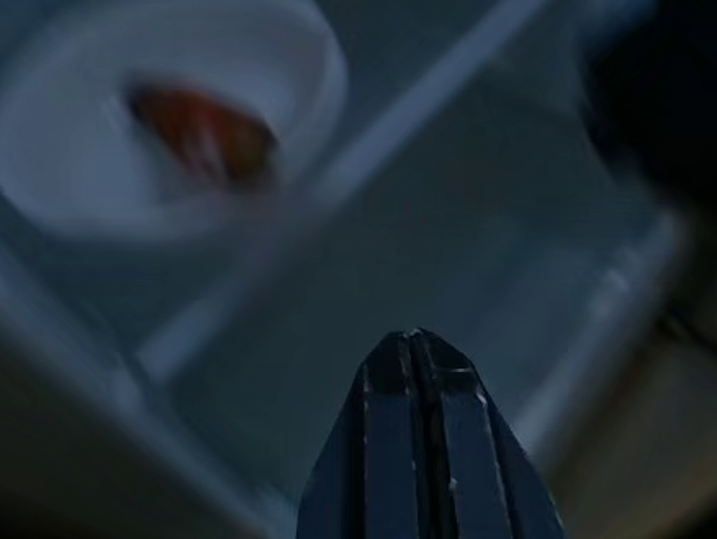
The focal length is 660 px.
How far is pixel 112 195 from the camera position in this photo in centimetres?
25.9

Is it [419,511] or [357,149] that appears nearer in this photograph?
[419,511]

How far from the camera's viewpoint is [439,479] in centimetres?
7.3

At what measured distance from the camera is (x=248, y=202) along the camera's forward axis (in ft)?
0.863

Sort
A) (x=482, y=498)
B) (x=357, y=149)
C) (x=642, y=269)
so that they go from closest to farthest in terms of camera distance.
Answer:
1. (x=482, y=498)
2. (x=357, y=149)
3. (x=642, y=269)

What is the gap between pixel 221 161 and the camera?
24.0 centimetres

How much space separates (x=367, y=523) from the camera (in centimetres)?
6.7

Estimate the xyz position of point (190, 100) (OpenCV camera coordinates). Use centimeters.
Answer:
(-6.6, -6.6, 25.5)

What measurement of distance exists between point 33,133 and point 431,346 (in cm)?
24.6

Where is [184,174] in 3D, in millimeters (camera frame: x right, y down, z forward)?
(-68, -37, 254)

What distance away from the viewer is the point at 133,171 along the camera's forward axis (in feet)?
0.879

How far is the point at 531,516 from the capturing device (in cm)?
6.9

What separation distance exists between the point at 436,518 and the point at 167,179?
21.7cm

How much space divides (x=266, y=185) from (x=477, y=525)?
210 mm

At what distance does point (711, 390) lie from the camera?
2.749 ft

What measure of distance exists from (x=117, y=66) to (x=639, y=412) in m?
0.761

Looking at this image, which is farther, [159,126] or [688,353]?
[688,353]

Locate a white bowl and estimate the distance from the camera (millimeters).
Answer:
(72, 135), 281 millimeters
